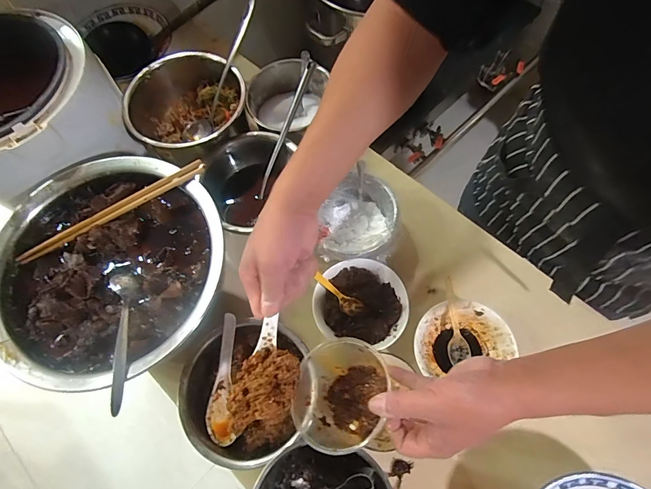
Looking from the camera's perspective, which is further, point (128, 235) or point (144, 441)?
point (144, 441)

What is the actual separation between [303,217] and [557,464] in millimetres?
456

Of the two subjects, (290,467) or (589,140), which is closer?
(589,140)

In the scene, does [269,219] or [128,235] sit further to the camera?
[128,235]

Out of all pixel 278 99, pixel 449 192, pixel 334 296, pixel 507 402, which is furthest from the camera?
pixel 449 192

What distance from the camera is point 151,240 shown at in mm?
494

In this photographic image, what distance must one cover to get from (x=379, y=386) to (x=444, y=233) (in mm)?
291

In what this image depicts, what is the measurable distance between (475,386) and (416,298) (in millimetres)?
263

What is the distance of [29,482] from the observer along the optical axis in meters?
1.10

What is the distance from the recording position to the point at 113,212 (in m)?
0.48

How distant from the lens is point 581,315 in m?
0.57

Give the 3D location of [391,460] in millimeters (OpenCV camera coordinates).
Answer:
(87, 283, 492)

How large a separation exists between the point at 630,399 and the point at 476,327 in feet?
0.81

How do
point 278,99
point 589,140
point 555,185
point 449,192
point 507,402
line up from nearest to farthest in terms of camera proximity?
point 507,402 → point 589,140 → point 555,185 → point 278,99 → point 449,192

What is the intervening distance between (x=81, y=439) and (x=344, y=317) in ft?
3.63

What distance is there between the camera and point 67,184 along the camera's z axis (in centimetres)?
50.0

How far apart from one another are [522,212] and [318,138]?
0.36m

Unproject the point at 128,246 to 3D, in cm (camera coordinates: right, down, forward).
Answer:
(-25.5, 0.3, 48.5)

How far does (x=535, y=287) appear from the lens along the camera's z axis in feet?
1.90

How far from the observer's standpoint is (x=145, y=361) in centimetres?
41.1

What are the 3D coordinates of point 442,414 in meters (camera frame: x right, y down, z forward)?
(0.101, 0.148, 0.326)

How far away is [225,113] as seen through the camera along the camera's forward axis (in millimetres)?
656

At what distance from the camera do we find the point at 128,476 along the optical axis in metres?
1.14
